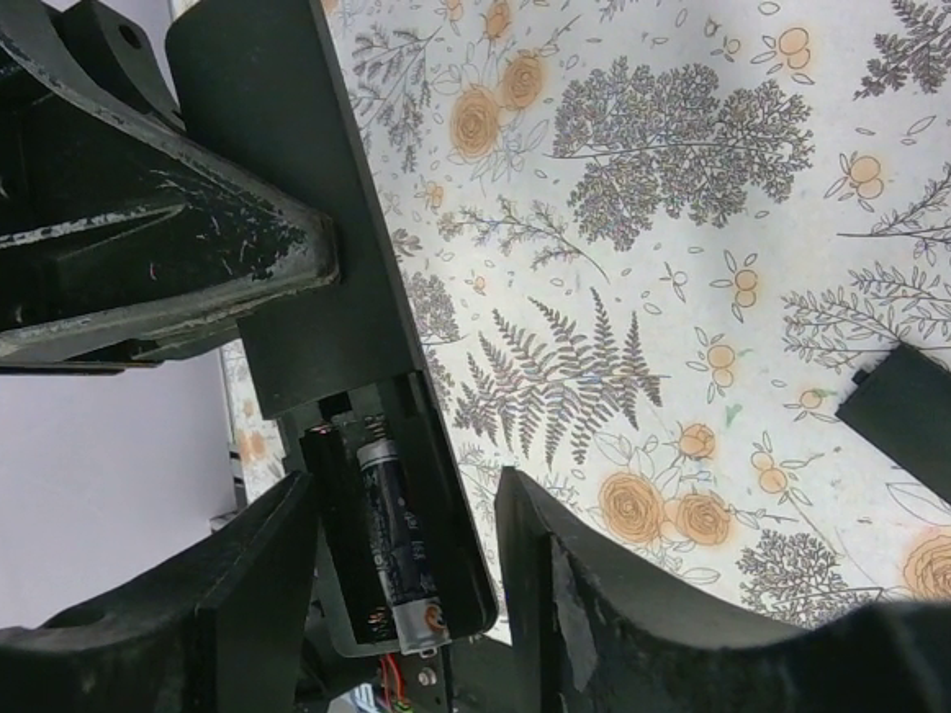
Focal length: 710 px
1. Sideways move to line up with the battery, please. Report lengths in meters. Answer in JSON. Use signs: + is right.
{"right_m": -0.002}
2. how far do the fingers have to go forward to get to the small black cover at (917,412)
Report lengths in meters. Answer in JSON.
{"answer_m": 0.086}
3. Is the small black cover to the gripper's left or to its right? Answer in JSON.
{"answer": "right"}
